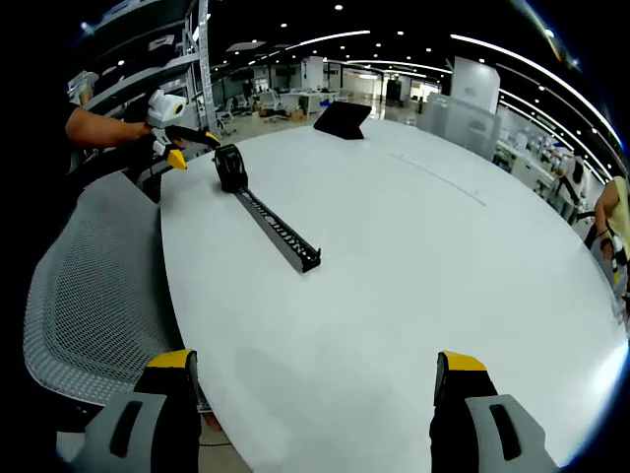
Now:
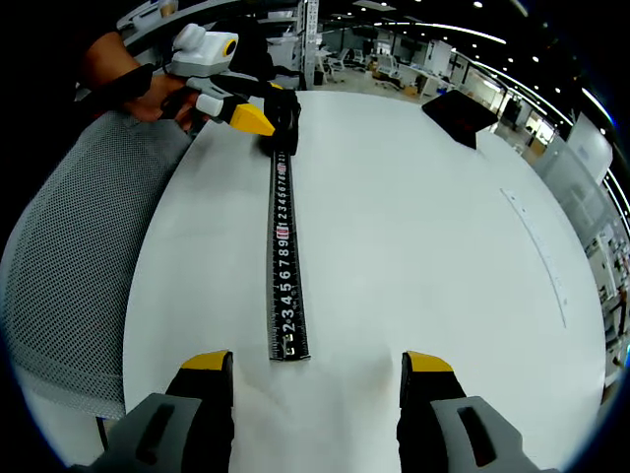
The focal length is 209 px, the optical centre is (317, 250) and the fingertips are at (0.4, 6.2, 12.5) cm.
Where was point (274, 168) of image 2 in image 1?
[241, 198]
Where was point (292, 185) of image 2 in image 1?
[263, 206]
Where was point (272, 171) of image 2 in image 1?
[241, 200]
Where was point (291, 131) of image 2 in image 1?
[242, 173]
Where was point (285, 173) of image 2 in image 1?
[252, 198]
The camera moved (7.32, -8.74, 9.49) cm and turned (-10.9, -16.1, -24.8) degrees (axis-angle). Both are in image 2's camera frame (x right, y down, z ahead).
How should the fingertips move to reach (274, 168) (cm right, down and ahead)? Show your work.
Same point in image 1: (241, 198)
Lens distortion: small
With the camera's turn undone = (241, 198) rotated by (10.9, 16.1, 24.8) degrees = (336, 141)
Disparity in x = 336 - 274 = 62 px
Pixels from centre = 336 - 317 = 19 px
Depth = (focal length * move right - pixels from centre * move ahead) / disparity = (209 * 7.32 - 19 * 9.49) / 62 = (1529.88 - 180.31) / 62 = 1349.57 / 62 = 21.8 cm
Right of the camera: about -4.8 cm
Down from the camera: about -9.1 cm
From the fingertips = (right, down, depth) - fingertips = (-4.8, -9.1, 21.8) - (0.4, 6.2, 12.5) = (-5.2, -15.3, 9.3) cm
Would the fingertips close on that exact spot? no
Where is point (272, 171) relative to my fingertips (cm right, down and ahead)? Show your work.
Same point in image 1: (241, 200)
Lens distortion: small
With the camera's turn undone = (241, 200) rotated by (10.9, 16.1, 24.8) degrees = (335, 144)
Disparity in x = 335 - 272 = 63 px
Pixels from centre = 335 - 317 = 18 px
Depth = (focal length * move right - pixels from centre * move ahead) / disparity = (209 * 7.32 - 18 * 9.49) / 63 = (1529.88 - 170.82) / 63 = 1359.06 / 63 = 21.6 cm
Right of the camera: about -5.0 cm
Down from the camera: about -8.7 cm
From the fingertips = (right, down, depth) - fingertips = (-5.0, -8.7, 21.6) - (0.4, 6.2, 12.5) = (-5.4, -14.9, 9.1) cm
Would the fingertips close on that exact spot? no
